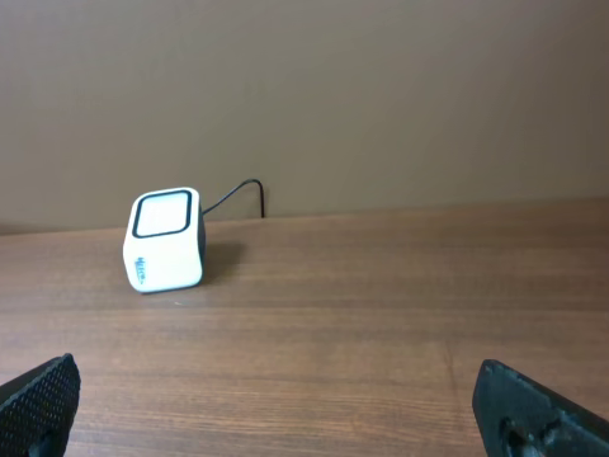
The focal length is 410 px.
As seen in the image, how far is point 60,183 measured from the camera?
0.652 m

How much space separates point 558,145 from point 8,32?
2.508ft

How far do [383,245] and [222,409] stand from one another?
291 millimetres

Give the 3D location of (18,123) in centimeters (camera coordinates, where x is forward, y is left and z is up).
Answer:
(60.9, 44.7, 16.4)

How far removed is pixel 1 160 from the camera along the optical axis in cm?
64.2

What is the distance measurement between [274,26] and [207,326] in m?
0.374

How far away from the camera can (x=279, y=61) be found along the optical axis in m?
0.534

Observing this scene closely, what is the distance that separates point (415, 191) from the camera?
604 mm

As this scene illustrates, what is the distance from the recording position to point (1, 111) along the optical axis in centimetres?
60.1

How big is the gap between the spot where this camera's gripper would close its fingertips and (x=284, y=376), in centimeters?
26.4

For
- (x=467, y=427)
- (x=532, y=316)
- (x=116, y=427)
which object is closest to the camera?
(x=467, y=427)

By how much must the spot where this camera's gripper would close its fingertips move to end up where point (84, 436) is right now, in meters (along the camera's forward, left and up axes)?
(0.211, 0.164, -0.126)

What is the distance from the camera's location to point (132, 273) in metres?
0.468

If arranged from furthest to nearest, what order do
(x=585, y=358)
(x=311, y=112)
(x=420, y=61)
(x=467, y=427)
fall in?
(x=311, y=112) → (x=420, y=61) → (x=585, y=358) → (x=467, y=427)

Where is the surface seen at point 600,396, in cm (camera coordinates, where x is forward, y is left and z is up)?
(30.1, -20.7, -11.8)

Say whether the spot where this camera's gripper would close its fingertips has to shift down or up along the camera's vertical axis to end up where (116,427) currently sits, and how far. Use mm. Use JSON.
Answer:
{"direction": "down", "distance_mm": 121}

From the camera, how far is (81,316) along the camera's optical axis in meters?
0.449

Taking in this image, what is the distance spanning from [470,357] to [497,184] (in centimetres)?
32.3

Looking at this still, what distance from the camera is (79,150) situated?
0.620m

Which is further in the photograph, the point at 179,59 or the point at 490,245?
the point at 179,59

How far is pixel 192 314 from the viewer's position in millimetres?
436

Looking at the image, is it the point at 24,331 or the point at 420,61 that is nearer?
the point at 24,331

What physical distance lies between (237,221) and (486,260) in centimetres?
35.4

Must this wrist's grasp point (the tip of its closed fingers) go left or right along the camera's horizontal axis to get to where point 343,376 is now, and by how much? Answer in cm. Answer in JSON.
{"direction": "right", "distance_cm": 3.8}

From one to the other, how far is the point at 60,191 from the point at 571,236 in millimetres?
740

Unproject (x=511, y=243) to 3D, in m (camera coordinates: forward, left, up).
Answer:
(0.501, -0.243, -0.017)

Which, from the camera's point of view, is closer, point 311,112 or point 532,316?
point 532,316
